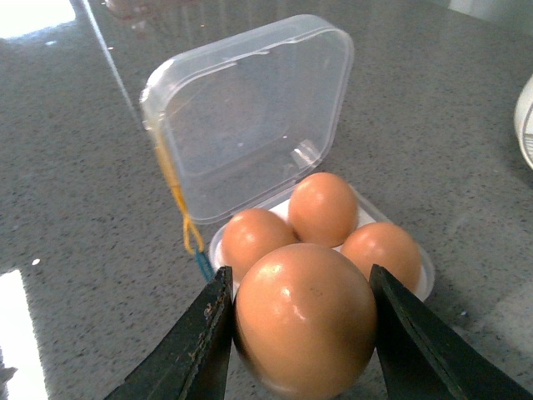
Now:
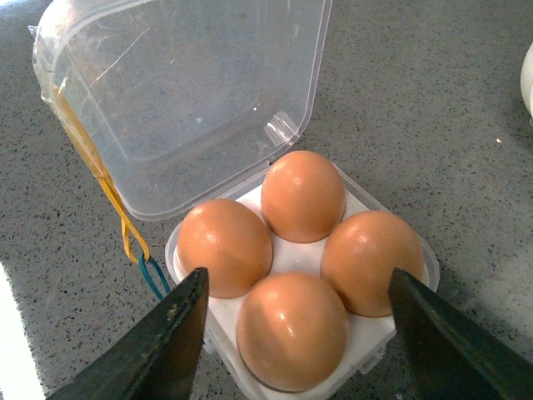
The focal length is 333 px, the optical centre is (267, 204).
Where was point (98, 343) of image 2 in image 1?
[147, 325]
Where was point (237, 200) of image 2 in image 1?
[270, 210]
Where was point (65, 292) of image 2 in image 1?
[119, 282]
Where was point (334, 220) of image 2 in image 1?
[348, 230]
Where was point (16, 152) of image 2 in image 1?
[76, 164]
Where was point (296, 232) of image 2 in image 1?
[317, 238]
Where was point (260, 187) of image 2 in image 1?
[288, 201]
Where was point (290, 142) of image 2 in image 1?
[313, 165]
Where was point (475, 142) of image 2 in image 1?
[474, 171]
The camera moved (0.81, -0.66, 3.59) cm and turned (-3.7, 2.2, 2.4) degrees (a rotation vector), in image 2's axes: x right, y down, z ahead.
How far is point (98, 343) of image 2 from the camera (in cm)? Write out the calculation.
In image 1: (147, 325)
Lens distortion: small
Corrected for the turn = (147, 325) rotated by (3.7, -2.2, -2.4) degrees = (140, 308)
Parallax in x = 140 - 98 = 42 px
Pixels from centre = 140 - 267 = -127 px
Depth = (focal length * move right - pixels from centre * move ahead) / parallax = (333 * 0.81 - (-127) * 3.59) / 42 = (269.73 - (-455.93)) / 42 = 725.66 / 42 = 17.3 cm
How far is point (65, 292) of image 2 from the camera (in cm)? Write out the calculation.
In image 1: (119, 282)
Lens distortion: small
Corrected for the turn = (119, 282) rotated by (3.7, -2.2, -2.4) degrees = (109, 267)
Parallax in x = 109 - 65 = 44 px
Pixels from centre = 109 - 267 = -158 px
Depth = (focal length * move right - pixels from centre * move ahead) / parallax = (333 * 0.81 - (-158) * 3.59) / 44 = (269.73 - (-567.22)) / 44 = 836.95 / 44 = 19.0 cm
